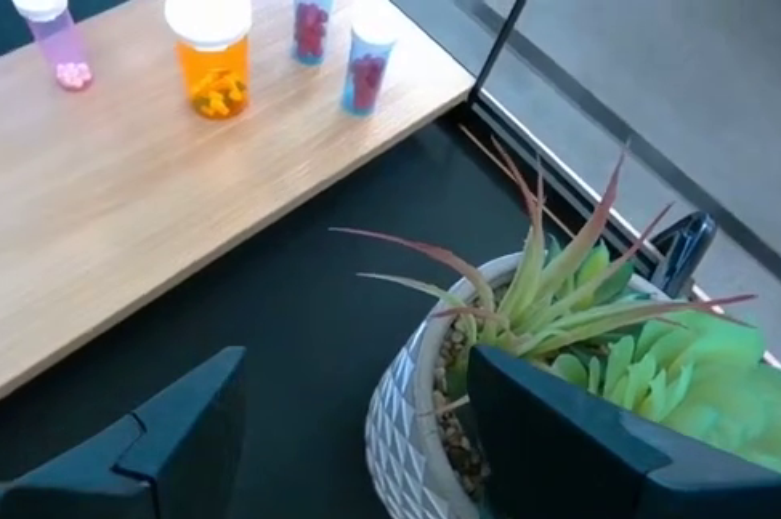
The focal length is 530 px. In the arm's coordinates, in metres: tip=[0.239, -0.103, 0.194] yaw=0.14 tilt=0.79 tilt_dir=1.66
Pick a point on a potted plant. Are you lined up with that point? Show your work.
Potted plant: at (637, 378)
Spot straight below the gripper: (320, 474)
Error right in the image ~ 0.092 m
Error up in the image ~ 0.013 m
Image right, in the arm's axes = (cos(yaw), sin(yaw)) = (cos(0.14), sin(0.14)) = (0.990, 0.140)
Image up, in the arm's axes = (-sin(yaw), cos(yaw)) = (-0.140, 0.990)
Move = error right * image right + error up * image up = 0.092 * (0.990, 0.140) + 0.013 * (-0.140, 0.990) = (0.089, 0.026) m
Target = tip + move = (0.239, -0.103) + (0.089, 0.026) = (0.328, -0.077) m
Distance to move = sqrt(0.089**2 + 0.026**2) = 0.093 m
Lined up (within 0.02 m)? 0.093 >= 0.02, so no
